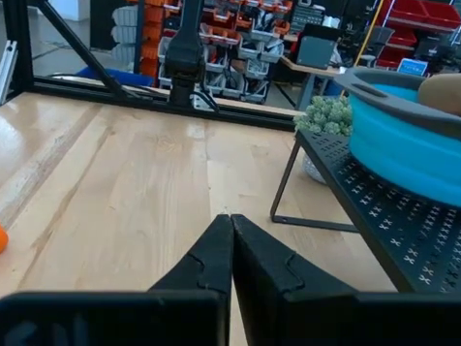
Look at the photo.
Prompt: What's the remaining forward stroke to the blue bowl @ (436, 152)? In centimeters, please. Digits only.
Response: 12.5

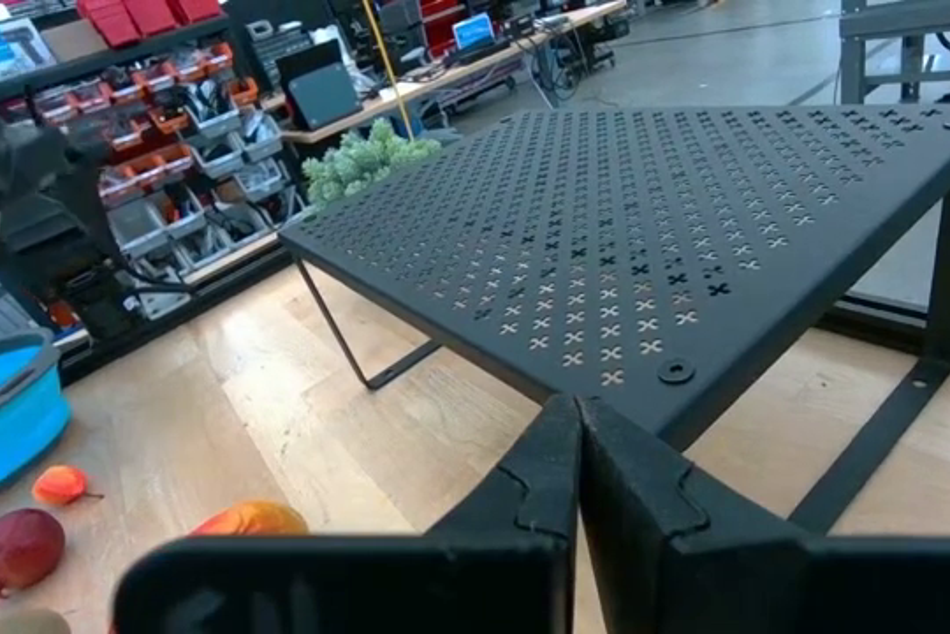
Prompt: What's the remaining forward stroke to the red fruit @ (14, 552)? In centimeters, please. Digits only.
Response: 17.9

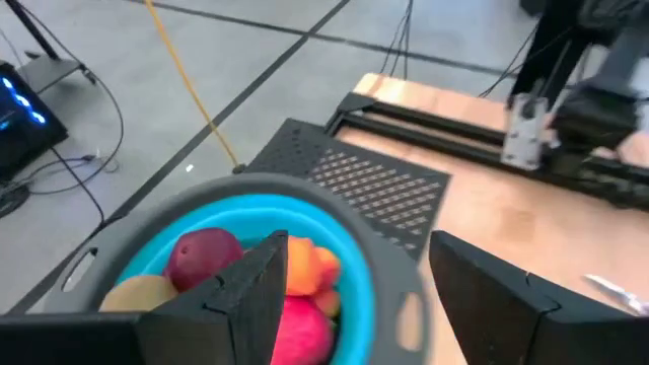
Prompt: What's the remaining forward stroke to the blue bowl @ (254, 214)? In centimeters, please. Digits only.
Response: 15.5

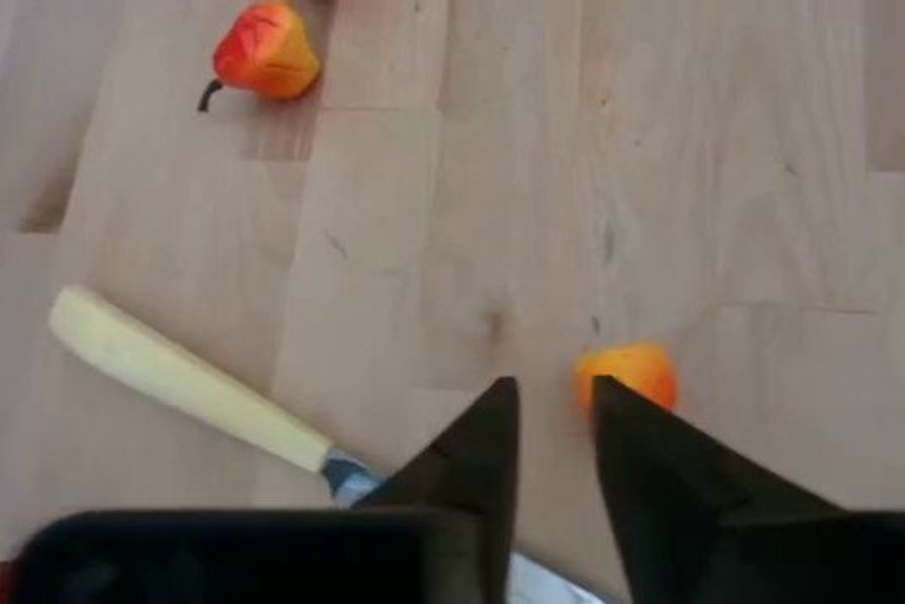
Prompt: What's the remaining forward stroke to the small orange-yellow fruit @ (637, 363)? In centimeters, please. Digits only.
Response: 4.1

